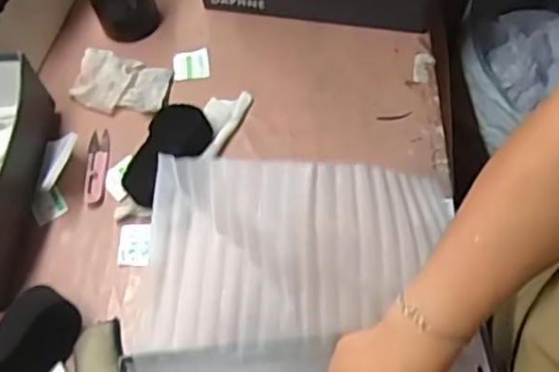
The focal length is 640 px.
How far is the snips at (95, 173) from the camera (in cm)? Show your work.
Opposite edges: (100, 130), (91, 208)
True size ≈ 9.0 cm
Size in pixels = √((100 - 91)² + (208 - 130)²) = 79 px
Depth = focal length × true size / size in pixels = 640 × 9.0 / 79 = 72.9 cm
